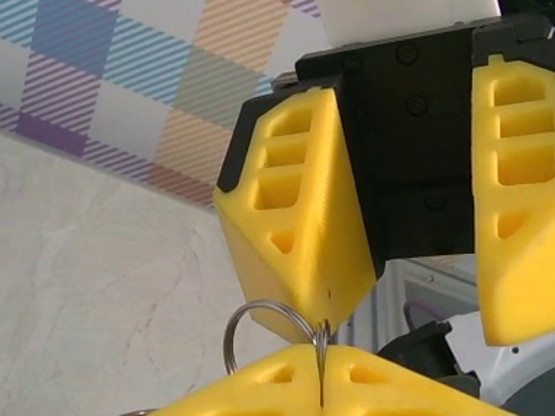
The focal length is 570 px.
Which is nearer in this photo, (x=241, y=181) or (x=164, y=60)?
(x=241, y=181)

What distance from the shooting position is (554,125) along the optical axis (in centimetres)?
10.9

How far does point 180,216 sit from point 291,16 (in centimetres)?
26.3

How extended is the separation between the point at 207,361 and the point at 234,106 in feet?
1.01

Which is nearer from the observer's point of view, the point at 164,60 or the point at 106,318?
the point at 106,318

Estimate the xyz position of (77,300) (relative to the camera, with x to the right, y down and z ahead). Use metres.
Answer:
(-0.182, 0.084, 0.542)

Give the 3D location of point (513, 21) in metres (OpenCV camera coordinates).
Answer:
(0.061, -0.048, 0.140)

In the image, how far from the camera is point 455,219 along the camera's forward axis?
0.553ft

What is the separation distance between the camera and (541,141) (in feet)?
0.35

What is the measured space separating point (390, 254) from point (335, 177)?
5.8cm

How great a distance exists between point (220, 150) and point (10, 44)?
27.7 cm

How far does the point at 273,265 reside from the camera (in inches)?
4.31

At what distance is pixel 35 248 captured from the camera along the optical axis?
0.57 metres

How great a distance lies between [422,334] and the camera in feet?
1.49

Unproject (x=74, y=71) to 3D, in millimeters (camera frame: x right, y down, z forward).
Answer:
(-244, -165, 692)

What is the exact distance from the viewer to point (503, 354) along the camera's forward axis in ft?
1.38

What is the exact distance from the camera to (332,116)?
139mm

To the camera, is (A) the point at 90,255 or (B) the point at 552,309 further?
(A) the point at 90,255

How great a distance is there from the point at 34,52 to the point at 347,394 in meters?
0.71

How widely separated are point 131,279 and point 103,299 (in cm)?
3.8

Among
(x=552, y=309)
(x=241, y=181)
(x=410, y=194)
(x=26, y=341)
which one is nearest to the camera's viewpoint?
(x=552, y=309)

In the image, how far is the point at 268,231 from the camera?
116 mm

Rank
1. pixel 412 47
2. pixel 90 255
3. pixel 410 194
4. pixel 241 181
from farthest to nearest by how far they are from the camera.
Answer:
pixel 90 255, pixel 410 194, pixel 412 47, pixel 241 181
